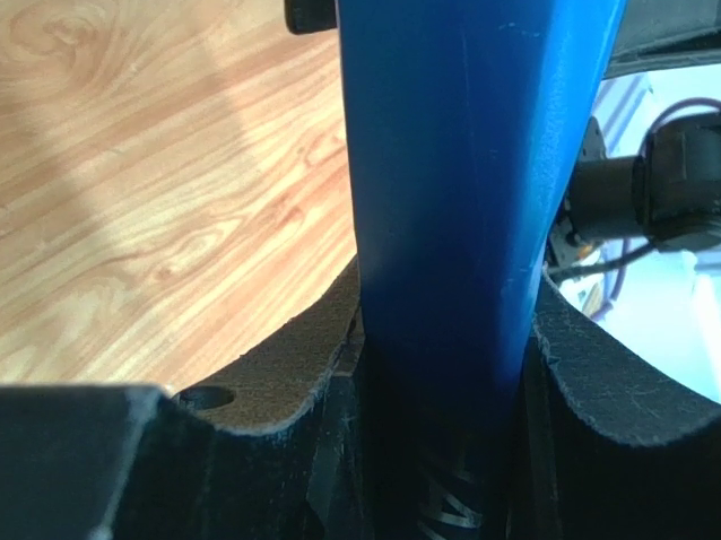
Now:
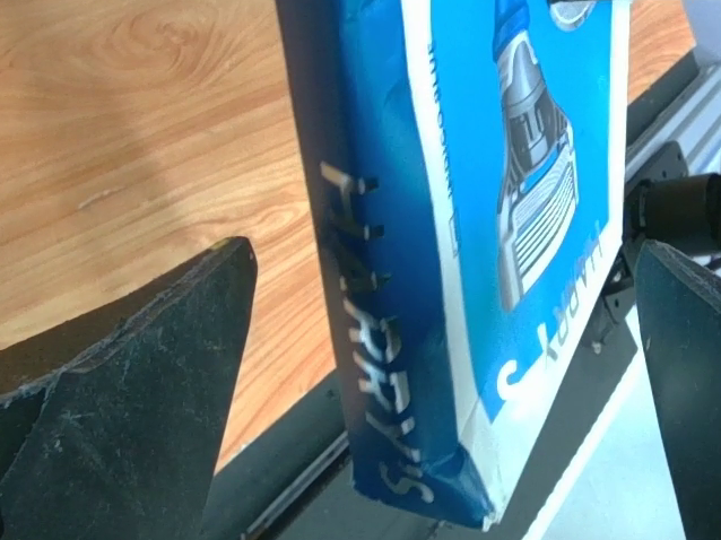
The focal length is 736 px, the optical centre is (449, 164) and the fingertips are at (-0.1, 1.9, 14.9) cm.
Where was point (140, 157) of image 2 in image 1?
[31, 190]
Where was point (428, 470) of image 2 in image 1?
out of view
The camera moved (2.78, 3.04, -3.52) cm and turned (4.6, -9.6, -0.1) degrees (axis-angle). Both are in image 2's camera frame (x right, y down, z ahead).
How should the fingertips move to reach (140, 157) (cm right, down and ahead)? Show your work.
Match in image 1: (31, 190)
Lens distortion: small
With the camera's turn undone = (31, 190) rotated by (-4.6, 9.6, 0.1) degrees = (179, 245)
Parallax in y = 245 - 157 = 88 px
Pixels from centre = 245 - 164 = 81 px
Depth = (focal length × move down - pixels from centre × move ahead) / parallax = (736 × 3.04 - 81 × (-3.52)) / 88 = (2237.44 - (-285.12)) / 88 = 2522.56 / 88 = 28.7 cm
Right of the camera = (x - centre x) × depth / focal length = (140 - 449) × 28.7 / 736 = -12.0 cm
Down from the camera = (y - centre y) × depth / focal length = (157 - 164) × 28.7 / 736 = -0.3 cm
From the fingertips = (right, down, depth) - fingertips = (-12.0, -0.3, 28.7) - (-0.1, 1.9, 14.9) = (-11.9, -2.2, 13.8) cm
Between the fingers? no
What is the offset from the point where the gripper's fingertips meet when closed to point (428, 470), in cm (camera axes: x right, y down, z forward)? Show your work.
Match in image 1: out of view, so can't triangulate
Depth by eye ≈ 13.6 cm
Right of the camera = (x - centre x) × depth / focal length = (428 - 449) × 13.6 / 736 = -0.4 cm
Down from the camera = (y - centre y) × depth / focal length = (470 - 164) × 13.6 / 736 = 5.7 cm
From the fingertips = (right, down, depth) - fingertips = (-0.4, 5.7, 13.6) - (-0.1, 1.9, 14.9) = (-0.3, 3.8, -1.3) cm
Between the fingers? maybe
